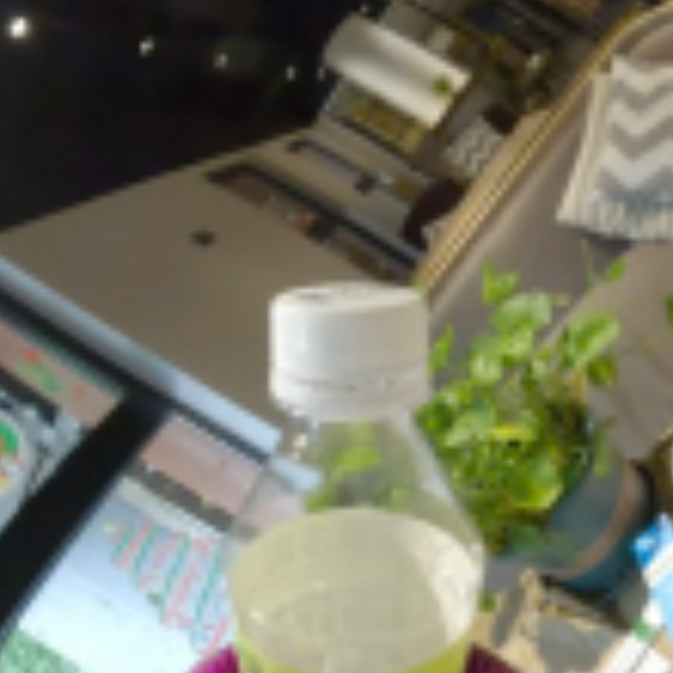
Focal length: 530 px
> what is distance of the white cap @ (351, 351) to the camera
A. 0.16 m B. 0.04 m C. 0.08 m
C
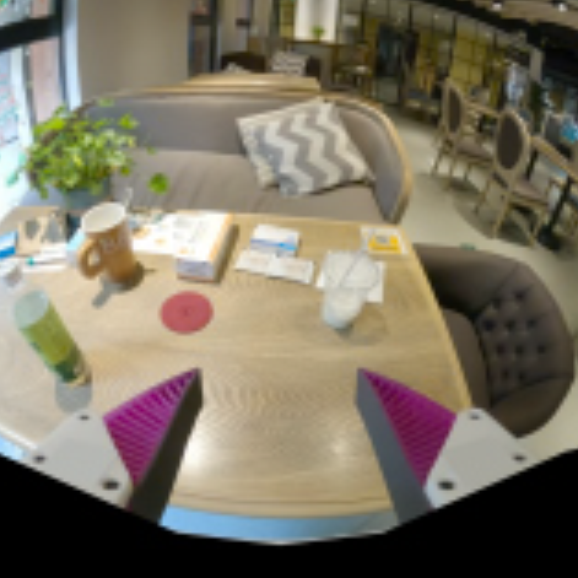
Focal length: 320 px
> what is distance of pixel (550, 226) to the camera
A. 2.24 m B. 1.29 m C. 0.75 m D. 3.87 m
A
